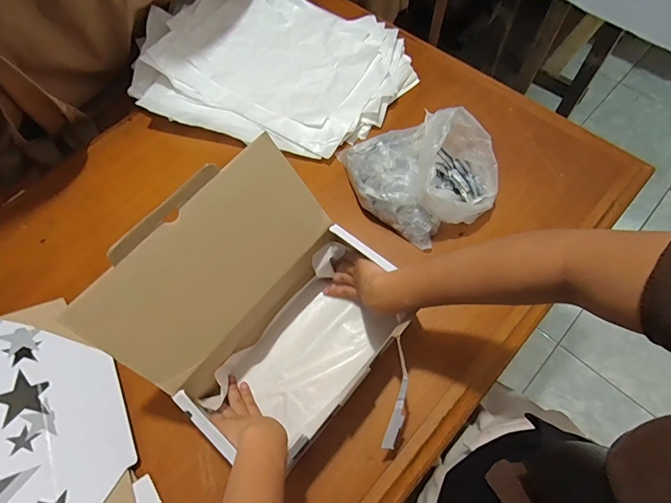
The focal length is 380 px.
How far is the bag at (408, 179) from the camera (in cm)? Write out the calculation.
Opposite edges: (358, 201), (492, 138)
Actual size ≈ 22.2 cm
Size in the image = sqrt((492 - 358)^2 + (201 - 138)^2) = 148 px
Depth = focal length * actual size / size in the image = 380 * 22.2 / 148 = 57.0 cm
